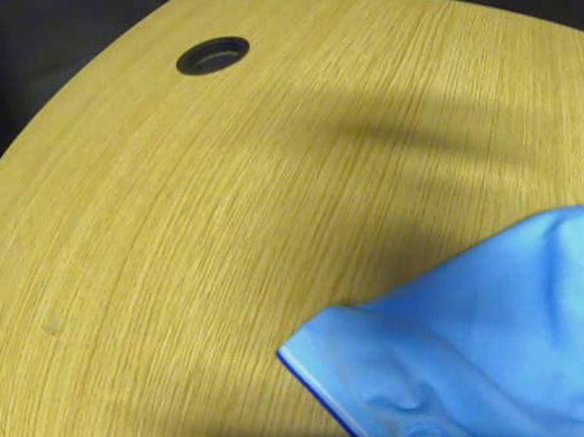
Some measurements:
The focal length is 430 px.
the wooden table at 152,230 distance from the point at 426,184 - 0.159 metres.
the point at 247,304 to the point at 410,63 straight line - 0.228 metres.
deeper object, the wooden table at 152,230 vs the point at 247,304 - The wooden table at 152,230.
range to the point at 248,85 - 0.298 metres.
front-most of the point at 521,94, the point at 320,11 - The point at 521,94.
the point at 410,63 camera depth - 0.289 metres.
